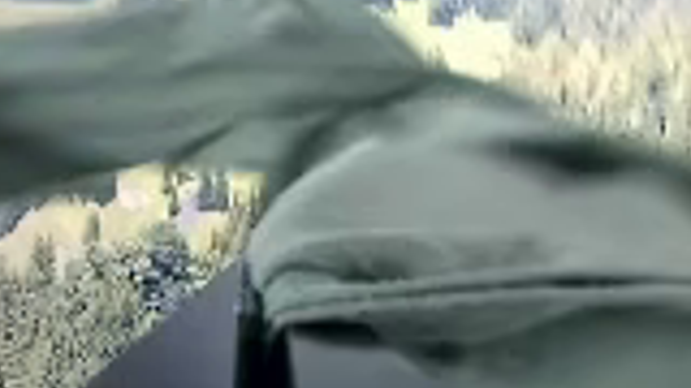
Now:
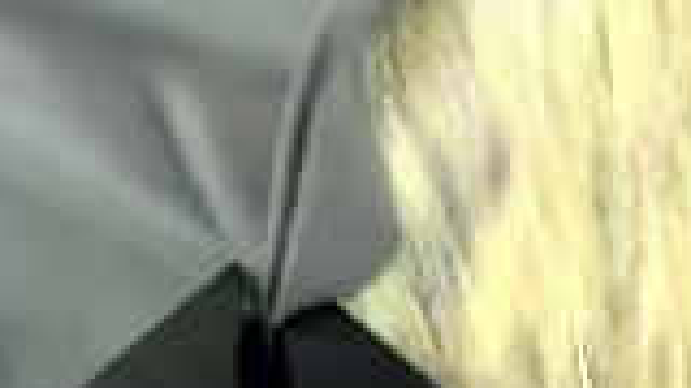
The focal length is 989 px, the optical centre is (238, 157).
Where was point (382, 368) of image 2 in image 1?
on the gripper
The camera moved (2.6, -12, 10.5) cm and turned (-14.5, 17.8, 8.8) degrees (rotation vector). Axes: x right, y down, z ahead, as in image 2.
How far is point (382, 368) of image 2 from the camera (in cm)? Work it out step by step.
Match in image 1: it moves with the camera, so can't triangulate
Depth by eye ≈ 15.1 cm
